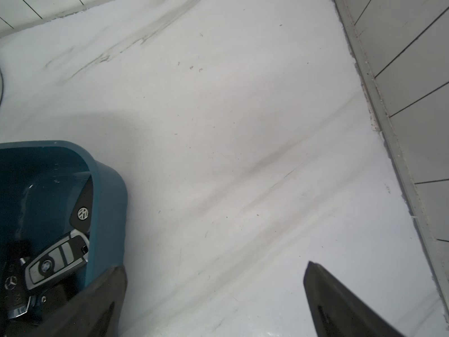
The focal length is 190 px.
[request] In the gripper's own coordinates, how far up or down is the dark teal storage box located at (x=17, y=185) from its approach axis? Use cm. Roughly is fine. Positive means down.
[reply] 3
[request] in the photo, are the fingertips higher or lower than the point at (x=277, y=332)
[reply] higher
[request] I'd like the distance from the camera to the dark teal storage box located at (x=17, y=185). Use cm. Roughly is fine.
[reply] 23
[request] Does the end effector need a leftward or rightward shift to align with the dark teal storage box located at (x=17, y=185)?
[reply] left
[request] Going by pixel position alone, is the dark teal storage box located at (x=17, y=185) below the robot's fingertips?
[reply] no
